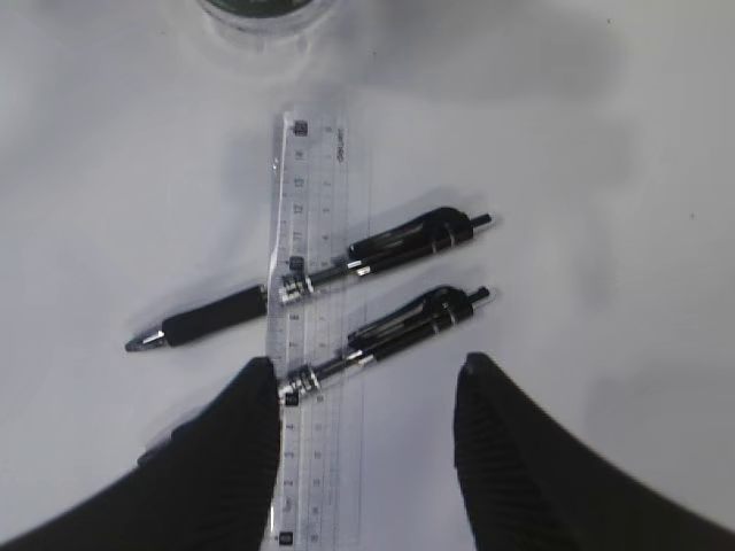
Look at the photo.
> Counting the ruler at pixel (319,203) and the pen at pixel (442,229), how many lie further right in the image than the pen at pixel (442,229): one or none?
none
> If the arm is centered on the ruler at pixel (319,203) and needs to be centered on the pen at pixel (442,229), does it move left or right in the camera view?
right
